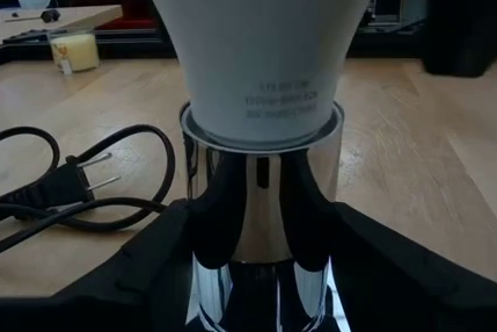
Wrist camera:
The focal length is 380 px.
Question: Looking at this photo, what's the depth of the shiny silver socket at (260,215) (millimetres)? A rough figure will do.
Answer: 86 mm.

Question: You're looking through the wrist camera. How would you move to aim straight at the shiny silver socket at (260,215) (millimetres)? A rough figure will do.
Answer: Left: 3 mm, up: 13 mm.

